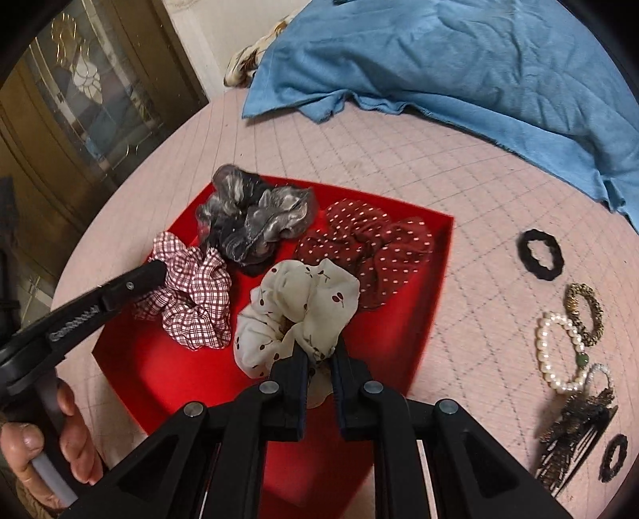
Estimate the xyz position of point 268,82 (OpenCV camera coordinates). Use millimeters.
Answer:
(-94, -395, 378)

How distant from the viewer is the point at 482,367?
131 mm

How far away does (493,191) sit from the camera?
202 mm

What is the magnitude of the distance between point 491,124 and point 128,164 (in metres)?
1.08

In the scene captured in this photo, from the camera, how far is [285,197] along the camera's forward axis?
0.17 metres

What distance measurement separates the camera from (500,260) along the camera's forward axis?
0.17m

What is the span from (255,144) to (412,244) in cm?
30.3

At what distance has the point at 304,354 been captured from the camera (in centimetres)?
10.2

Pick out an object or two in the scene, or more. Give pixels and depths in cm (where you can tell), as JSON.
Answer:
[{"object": "grey scrunchie", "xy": [256, 224], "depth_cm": 16.0}, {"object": "dark red dotted scrunchie", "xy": [372, 244], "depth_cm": 15.5}, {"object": "pearl bracelet", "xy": [555, 351]}, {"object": "gold bangle", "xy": [585, 315]}, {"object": "black hair tie", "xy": [539, 256]}, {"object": "white cherry-print scrunchie", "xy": [304, 311]}]

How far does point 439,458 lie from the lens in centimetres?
4.9

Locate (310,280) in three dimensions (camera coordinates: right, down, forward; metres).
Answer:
(-0.003, 0.003, 0.142)

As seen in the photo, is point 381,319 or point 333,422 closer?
point 333,422

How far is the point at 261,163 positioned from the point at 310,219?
0.17m

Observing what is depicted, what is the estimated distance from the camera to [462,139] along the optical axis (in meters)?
0.26

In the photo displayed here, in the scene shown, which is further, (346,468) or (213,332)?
(213,332)

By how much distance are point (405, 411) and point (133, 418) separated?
17.2 cm

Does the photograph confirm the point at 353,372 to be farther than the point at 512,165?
No

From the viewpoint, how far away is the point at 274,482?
11.4 cm
